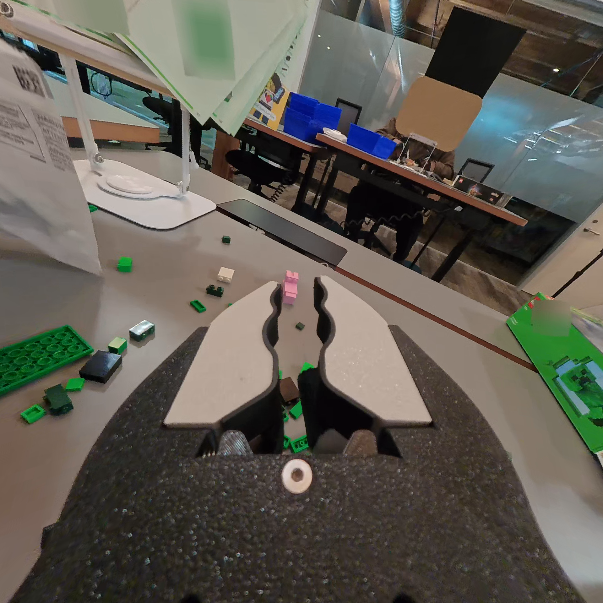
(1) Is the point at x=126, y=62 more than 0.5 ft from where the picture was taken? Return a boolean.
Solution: true
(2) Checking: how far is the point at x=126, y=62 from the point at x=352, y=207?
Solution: 6.0 ft
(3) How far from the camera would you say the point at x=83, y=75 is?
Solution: 7.2 ft
